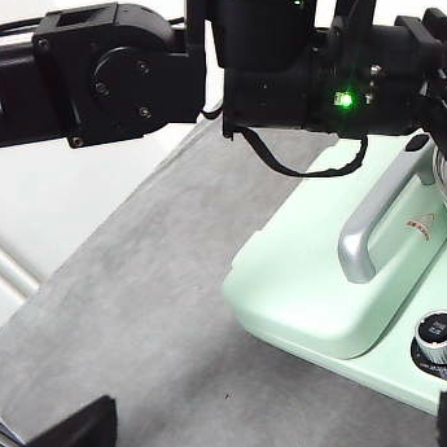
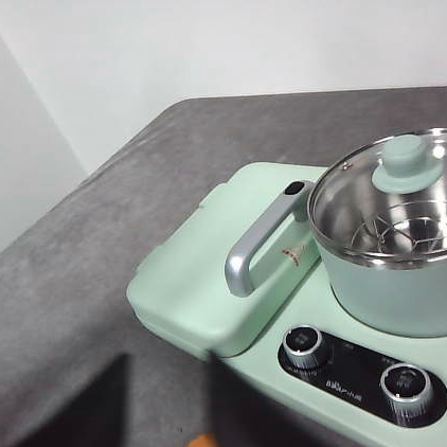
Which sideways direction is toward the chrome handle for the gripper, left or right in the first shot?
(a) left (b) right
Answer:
(b) right
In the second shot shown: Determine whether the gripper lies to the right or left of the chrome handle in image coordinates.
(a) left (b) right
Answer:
(a) left
